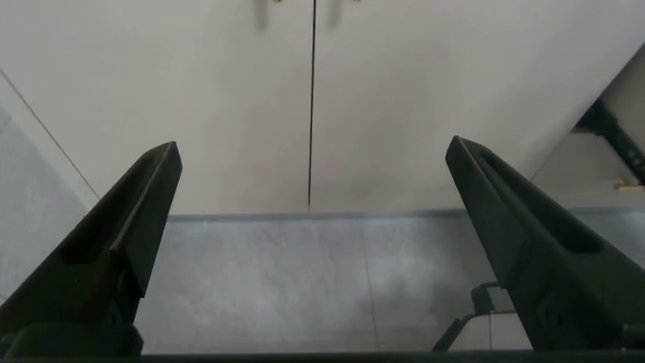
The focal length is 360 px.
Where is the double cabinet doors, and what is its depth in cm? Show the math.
Location: (435, 96)
Edge pixels: (16, 88), (603, 88)
Span in pixels = 603 − 16 = 587 px
True span ≈ 76.4 cm
Distance = focal length × true span / span in pixels = 360 × 76.4 / 587 = 46.9 cm
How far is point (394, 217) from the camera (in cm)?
77.2
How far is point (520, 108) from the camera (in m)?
0.48
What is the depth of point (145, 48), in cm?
40.6
